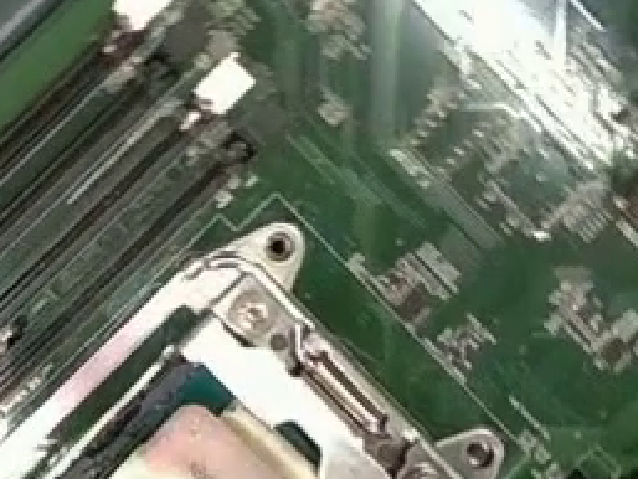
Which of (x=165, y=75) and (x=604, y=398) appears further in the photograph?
(x=604, y=398)

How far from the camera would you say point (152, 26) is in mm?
172

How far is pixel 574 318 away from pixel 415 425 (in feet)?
0.123

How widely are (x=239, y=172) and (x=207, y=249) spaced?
16mm

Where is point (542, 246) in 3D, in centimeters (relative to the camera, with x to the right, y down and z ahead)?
(4.3, 0.1, 19.9)

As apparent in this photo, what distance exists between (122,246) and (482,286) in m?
0.070

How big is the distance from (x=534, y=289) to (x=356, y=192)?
0.040 m

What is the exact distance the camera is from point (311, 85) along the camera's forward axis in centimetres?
19.0

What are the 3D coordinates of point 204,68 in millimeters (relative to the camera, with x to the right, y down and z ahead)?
(-21, -32, 182)

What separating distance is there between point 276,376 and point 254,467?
1.7 centimetres

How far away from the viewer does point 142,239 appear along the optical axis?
0.185 metres

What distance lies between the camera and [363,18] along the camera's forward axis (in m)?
0.191

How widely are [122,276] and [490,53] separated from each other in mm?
83

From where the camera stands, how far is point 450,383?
7.79 inches

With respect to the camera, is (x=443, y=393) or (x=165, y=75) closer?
(x=165, y=75)

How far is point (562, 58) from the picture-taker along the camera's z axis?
0.649 ft

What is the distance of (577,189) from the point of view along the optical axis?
200 mm

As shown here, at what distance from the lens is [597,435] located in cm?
20.3

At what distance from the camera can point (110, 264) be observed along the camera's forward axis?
7.27 inches

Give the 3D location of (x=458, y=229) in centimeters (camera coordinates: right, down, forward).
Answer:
(2.6, -0.2, 19.6)
